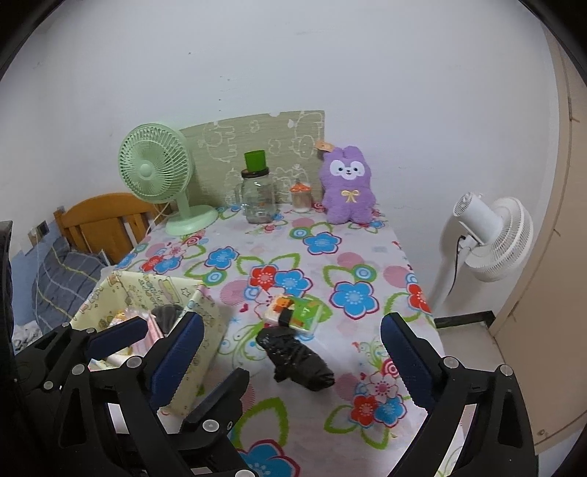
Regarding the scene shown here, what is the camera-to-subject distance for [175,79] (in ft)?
1.60

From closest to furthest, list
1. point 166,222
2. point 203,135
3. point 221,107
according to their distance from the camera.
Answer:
point 221,107 < point 203,135 < point 166,222

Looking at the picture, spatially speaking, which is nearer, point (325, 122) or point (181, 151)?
point (181, 151)

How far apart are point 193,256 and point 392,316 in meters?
0.48

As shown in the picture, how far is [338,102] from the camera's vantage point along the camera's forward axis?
1.707 feet

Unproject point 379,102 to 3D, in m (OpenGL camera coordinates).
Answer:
(0.248, 0.420, -0.502)

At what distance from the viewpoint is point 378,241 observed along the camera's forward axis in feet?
1.60

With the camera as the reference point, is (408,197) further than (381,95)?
Yes

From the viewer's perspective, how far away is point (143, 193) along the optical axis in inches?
18.77

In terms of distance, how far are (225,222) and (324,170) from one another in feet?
1.02

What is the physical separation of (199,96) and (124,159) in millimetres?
299

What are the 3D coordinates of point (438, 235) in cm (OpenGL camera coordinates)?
(54.5, 6.1, -70.7)

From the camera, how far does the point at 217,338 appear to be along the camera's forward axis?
285 millimetres

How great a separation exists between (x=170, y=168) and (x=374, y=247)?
1.630ft

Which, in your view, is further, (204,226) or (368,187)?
(204,226)

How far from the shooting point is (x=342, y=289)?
37.1 cm

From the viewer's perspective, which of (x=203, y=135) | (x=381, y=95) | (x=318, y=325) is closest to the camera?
(x=318, y=325)

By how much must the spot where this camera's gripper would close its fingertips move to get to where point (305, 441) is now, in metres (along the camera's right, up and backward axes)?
(0.014, -0.167, -0.049)

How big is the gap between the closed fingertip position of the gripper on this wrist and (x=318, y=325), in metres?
0.20

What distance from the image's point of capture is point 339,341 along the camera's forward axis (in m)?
0.29

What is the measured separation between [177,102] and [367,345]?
80.2 centimetres

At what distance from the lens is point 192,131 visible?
1.948ft

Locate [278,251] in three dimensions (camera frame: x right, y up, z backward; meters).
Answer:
(-0.027, -0.001, -0.479)

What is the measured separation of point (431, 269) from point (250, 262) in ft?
2.42

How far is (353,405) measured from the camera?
0.686 feet

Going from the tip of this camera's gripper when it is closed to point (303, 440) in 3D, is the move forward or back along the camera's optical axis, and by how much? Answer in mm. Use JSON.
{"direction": "forward", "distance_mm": 50}

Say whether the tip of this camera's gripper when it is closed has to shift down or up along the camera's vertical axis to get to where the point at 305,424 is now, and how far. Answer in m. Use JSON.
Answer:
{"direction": "down", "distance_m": 0.154}
